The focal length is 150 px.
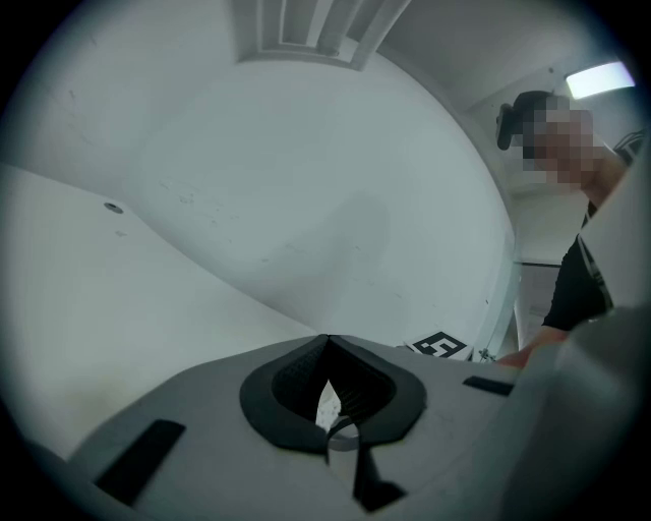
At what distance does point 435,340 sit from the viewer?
167 millimetres

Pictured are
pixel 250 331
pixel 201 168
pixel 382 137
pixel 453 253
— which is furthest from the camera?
pixel 453 253

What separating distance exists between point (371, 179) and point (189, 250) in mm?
712

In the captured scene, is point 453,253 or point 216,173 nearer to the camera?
point 216,173

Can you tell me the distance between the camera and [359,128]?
544mm

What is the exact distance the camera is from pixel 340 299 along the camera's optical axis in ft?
1.800

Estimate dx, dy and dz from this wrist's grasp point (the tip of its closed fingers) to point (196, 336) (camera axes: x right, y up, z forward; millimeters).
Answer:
(-198, -59, 61)

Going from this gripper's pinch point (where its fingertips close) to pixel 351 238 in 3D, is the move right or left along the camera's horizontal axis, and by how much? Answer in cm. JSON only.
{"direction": "right", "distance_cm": 8.2}

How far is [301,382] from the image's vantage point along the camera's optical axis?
68 mm

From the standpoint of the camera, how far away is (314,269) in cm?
51.9

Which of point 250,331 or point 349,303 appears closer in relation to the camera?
point 250,331

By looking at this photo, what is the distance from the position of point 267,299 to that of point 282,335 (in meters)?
0.177

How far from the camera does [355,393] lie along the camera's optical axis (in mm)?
70

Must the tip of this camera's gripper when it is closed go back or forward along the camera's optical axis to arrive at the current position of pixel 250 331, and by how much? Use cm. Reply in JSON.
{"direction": "forward", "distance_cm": 16.7}

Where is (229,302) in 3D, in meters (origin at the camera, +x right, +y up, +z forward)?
(-0.223, -0.099, 0.311)

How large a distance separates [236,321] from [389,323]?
0.588 meters

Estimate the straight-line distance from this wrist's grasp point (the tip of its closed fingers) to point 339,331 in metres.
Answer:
0.497

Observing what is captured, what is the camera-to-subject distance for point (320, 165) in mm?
508

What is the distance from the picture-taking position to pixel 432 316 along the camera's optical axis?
695 millimetres

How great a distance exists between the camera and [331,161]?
0.518m

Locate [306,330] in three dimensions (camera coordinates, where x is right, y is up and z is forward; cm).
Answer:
(-5.8, -20.6, 42.0)

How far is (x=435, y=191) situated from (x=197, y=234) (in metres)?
1.061

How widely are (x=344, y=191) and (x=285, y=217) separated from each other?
23.4 cm

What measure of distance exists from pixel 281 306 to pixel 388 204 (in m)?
0.569

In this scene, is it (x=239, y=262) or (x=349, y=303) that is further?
(x=349, y=303)

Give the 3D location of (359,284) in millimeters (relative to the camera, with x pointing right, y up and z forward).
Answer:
(124, -94, 566)

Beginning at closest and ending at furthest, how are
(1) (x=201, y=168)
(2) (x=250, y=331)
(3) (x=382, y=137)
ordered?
(2) (x=250, y=331)
(1) (x=201, y=168)
(3) (x=382, y=137)
